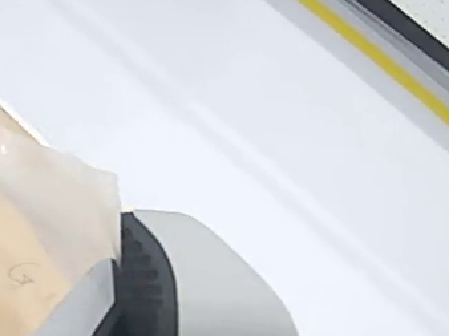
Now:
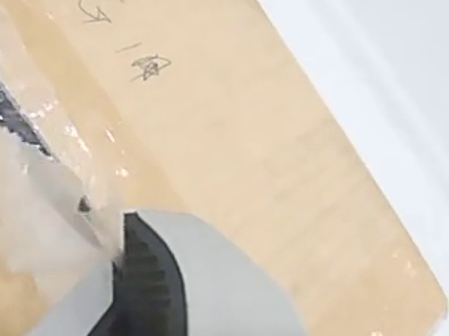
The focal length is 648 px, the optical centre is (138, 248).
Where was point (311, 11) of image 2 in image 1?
[235, 168]
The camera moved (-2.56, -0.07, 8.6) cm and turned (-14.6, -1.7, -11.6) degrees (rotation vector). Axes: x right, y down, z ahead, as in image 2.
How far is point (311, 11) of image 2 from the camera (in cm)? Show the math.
In image 1: (235, 168)
Lens distortion: too large to triangulate
Depth by eye ≈ 138.4 cm
